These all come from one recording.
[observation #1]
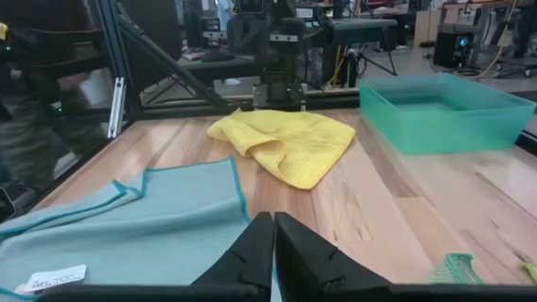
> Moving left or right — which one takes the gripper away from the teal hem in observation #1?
Right
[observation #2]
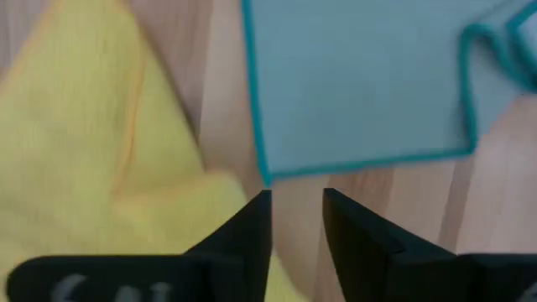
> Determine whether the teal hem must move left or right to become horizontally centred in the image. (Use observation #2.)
Left
